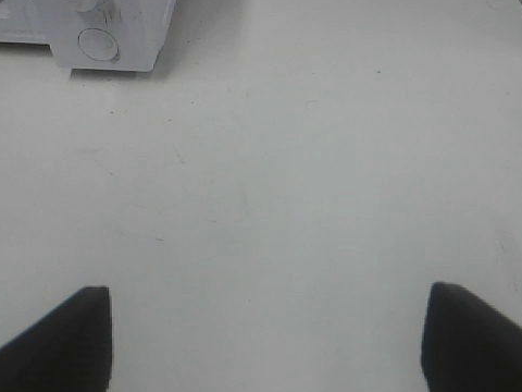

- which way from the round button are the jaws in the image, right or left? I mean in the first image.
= right
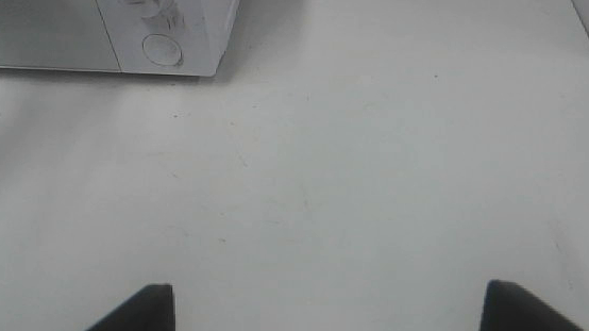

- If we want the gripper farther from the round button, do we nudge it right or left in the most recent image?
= right
